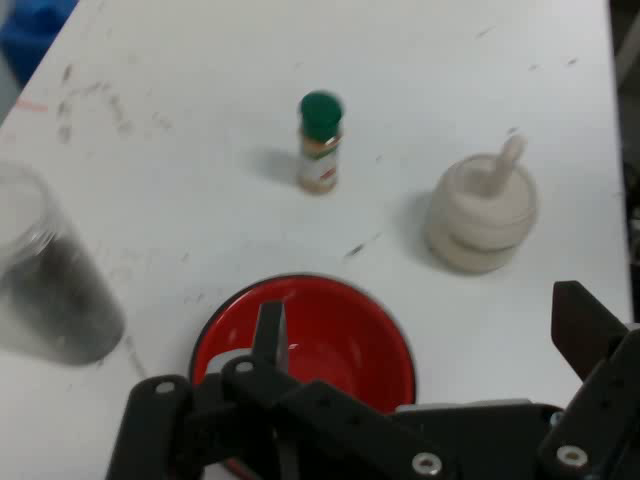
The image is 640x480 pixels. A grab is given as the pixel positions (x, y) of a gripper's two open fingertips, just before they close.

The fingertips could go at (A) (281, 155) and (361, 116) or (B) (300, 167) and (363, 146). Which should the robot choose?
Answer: A

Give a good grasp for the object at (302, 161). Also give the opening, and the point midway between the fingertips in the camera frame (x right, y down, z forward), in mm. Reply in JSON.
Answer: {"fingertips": [[285, 129], [354, 135]], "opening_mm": 59, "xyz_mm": [-1, -90, 506]}

